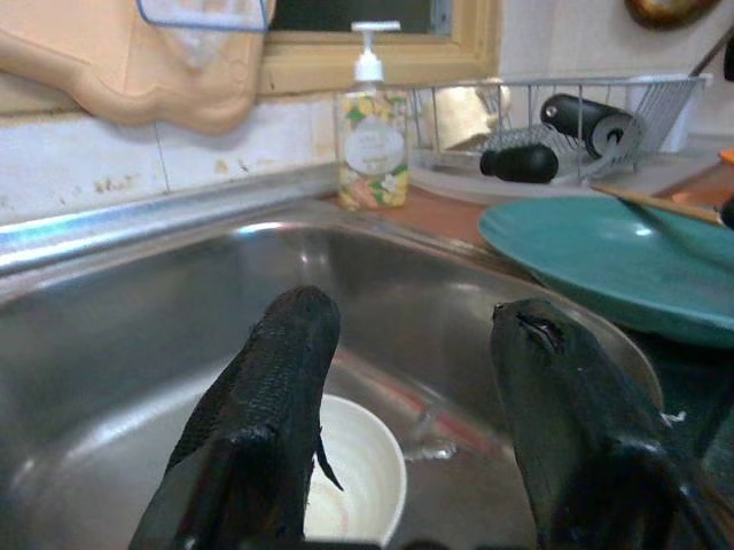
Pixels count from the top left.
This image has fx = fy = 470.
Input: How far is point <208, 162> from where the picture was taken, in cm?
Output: around 49.6 centimetres
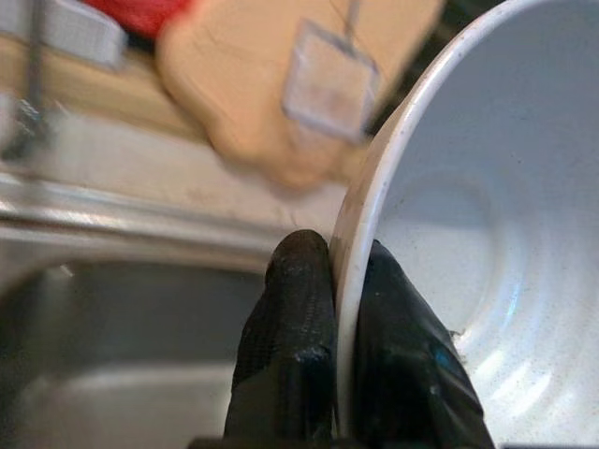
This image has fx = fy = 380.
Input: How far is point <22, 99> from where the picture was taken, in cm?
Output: around 32.3 centimetres
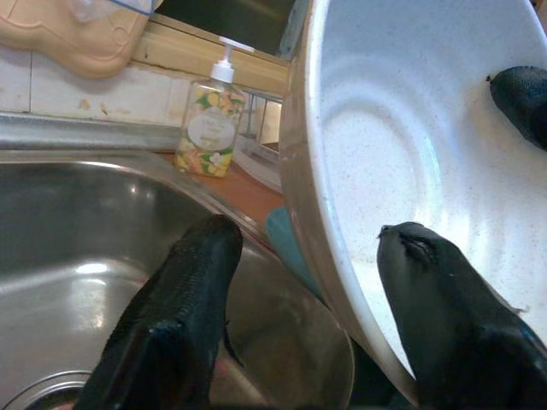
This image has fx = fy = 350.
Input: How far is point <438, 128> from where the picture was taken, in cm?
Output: around 16.9 centimetres
